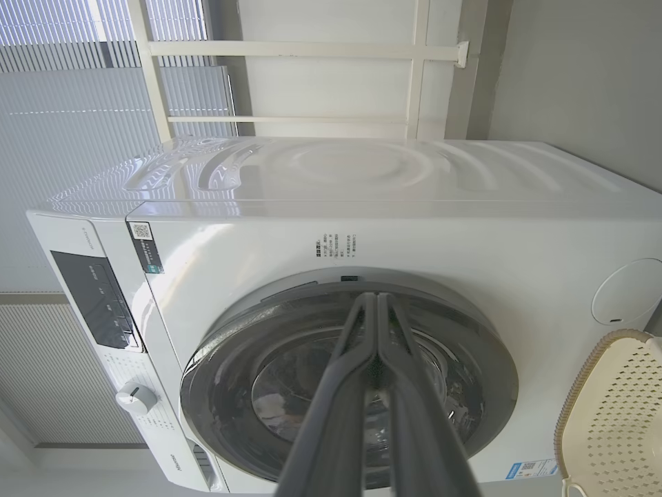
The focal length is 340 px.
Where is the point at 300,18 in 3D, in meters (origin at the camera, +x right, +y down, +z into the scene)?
(-0.086, -0.654, 0.958)

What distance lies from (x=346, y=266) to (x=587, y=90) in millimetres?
555

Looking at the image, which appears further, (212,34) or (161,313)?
(212,34)

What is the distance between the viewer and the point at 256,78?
41.50 inches

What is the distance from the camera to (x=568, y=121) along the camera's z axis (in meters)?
0.593

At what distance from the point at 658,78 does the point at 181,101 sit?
116.9cm

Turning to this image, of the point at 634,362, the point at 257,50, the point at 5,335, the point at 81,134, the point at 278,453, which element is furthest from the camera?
the point at 5,335

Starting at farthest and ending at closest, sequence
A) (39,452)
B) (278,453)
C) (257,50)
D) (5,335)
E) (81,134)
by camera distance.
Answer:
(39,452) → (5,335) → (81,134) → (257,50) → (278,453)

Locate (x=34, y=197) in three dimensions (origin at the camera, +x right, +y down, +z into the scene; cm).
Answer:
(-105.7, -18.4, 127.9)

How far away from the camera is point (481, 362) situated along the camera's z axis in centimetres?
38.5

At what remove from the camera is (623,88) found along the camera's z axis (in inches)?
18.41

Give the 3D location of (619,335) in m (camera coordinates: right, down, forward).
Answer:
(0.332, 0.100, 0.348)

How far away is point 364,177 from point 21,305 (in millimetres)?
1717

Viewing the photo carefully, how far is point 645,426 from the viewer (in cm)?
41.2

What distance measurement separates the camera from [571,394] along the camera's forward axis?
0.414 meters

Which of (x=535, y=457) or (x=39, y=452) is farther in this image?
(x=39, y=452)

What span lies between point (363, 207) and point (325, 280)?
0.308ft

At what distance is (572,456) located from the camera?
0.437 metres

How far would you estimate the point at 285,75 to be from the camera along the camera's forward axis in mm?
1041

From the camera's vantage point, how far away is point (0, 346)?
1.613m

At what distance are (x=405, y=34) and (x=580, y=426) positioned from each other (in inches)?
40.22

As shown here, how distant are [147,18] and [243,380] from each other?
1.014 metres

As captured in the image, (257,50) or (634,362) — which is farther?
(257,50)
